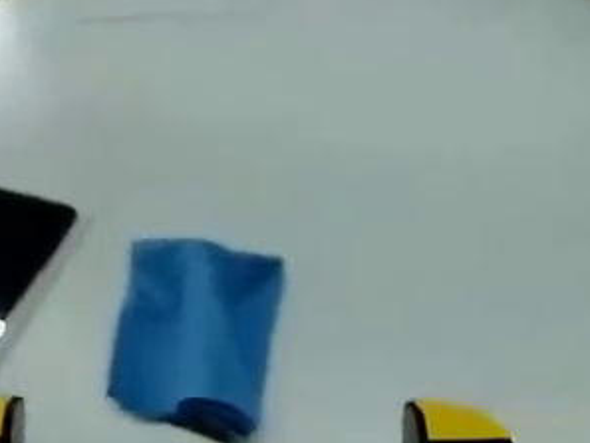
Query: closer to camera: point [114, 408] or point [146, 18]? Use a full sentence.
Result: Between point [114, 408] and point [146, 18], the one more in the foreground is point [114, 408].
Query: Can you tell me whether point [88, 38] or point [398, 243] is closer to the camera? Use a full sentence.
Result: Looking at point [88, 38] and point [398, 243], the camera sits closer to point [398, 243].
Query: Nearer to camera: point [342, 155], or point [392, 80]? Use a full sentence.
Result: In the depth comparison of point [342, 155] and point [392, 80], the closer one is point [342, 155].
